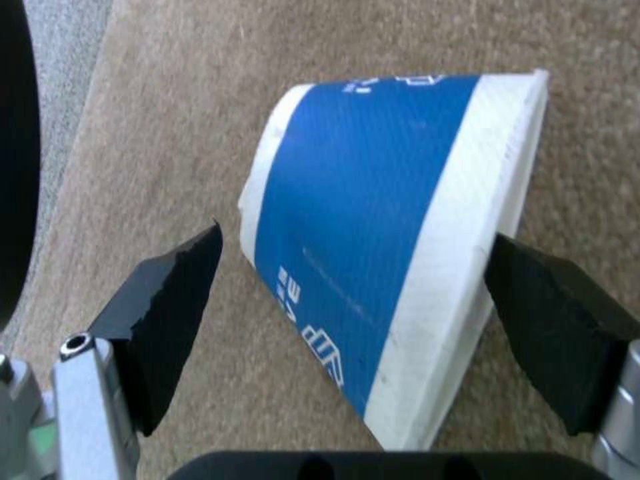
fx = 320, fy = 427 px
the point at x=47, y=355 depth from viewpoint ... 29.5 centimeters
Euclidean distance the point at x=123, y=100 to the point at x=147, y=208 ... 10.6 centimeters
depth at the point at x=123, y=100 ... 29.8 centimeters
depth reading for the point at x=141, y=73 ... 28.6 centimeters
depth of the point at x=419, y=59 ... 14.0 centimeters
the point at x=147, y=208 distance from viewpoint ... 24.8 centimeters
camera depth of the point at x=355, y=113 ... 13.1 centimeters
